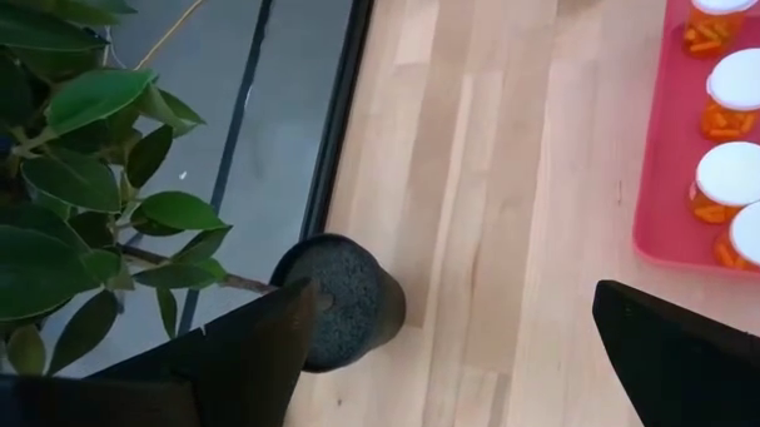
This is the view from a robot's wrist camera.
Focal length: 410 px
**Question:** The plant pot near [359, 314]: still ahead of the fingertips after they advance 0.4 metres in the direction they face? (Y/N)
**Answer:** N.

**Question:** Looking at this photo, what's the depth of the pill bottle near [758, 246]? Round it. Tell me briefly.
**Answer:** The pill bottle near [758, 246] sits about 0.26 metres away.

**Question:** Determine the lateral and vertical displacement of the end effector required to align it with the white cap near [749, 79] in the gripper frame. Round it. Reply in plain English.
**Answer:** 0.23 metres to the right and 0.06 metres up to line up with the white cap near [749, 79].

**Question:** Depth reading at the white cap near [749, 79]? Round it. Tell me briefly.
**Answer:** Somewhere near 0.29 metres.

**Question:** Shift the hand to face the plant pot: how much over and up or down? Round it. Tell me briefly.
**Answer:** 0.05 metres to the left and 0.13 metres down.

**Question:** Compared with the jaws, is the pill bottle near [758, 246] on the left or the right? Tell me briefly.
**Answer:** Easy: right.

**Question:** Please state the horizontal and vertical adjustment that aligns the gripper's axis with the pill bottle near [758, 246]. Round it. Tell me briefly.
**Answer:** You'd move 0.22 metres to the right and 0.04 metres down.

